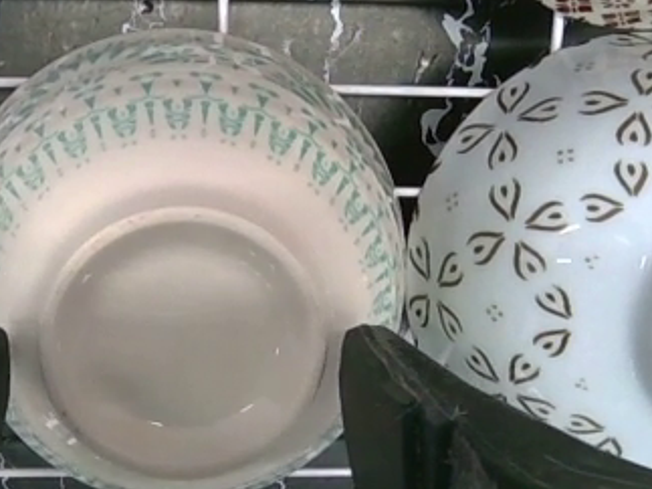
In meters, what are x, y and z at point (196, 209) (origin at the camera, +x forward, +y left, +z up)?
(0.135, 0.022, 0.006)

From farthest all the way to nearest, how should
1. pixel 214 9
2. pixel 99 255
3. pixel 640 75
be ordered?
pixel 214 9 > pixel 640 75 > pixel 99 255

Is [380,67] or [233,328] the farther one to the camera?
[380,67]

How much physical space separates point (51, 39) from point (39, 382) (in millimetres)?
121

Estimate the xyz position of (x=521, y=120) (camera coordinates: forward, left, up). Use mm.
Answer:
(188, -44, 28)

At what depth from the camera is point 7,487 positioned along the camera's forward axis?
253 mm

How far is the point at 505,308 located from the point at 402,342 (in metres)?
0.05

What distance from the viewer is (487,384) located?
19.1cm

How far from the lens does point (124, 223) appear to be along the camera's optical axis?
0.440ft

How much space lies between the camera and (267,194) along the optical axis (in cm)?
14.3

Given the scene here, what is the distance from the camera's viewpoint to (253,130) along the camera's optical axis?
145 mm

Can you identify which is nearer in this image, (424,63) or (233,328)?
(233,328)

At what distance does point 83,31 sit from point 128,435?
13.1 centimetres

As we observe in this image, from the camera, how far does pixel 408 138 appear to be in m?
0.25

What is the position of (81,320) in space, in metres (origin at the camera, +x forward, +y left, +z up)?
(0.138, 0.044, -0.014)

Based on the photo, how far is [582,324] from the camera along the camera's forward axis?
173mm

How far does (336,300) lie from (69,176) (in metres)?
0.05

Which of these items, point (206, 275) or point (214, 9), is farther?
point (214, 9)

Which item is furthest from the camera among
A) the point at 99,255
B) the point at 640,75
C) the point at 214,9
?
the point at 214,9

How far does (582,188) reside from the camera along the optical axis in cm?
17.2

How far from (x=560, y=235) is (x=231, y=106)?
7.5 centimetres

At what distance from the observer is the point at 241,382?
0.483 feet
